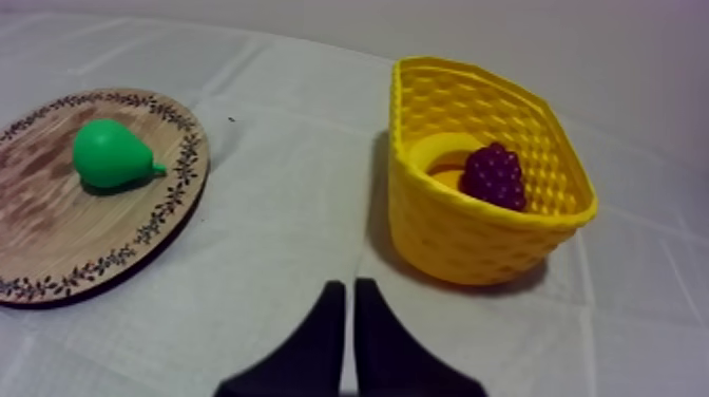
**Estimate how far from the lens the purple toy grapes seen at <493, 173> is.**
15.0 in

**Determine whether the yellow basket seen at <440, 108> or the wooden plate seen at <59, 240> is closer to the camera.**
the wooden plate

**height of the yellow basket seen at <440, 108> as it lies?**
4.2 in

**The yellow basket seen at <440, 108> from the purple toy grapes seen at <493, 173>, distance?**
4.0 in

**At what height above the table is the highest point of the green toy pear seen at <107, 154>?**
2.2 in

